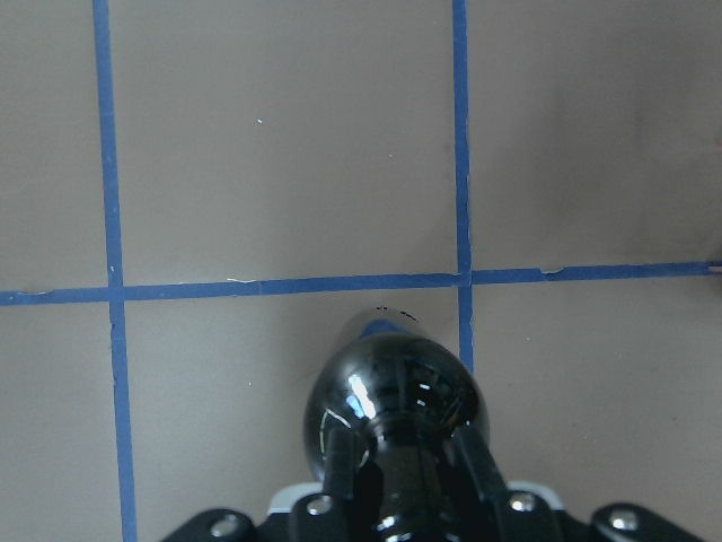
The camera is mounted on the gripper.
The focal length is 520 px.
What's the depth of point 202,506 in this frame? [m] -> 0.367 meters
whether point 368,377 is farther from the viewer than point 509,120
Yes or no? -> no
how far is point 516,438 from point 202,506 in real life
[m] -> 0.228 meters
How much further away from here is point 542,258 than point 336,521? [m] -> 0.261 meters
Please determine how far apart point 509,120 and point 419,233 are. [m] -> 0.101 meters
Estimate the camera's range to point 419,233. [m] -> 0.365 meters
Distance of point 336,521 relative to point 368,377? [m] -> 0.072 meters
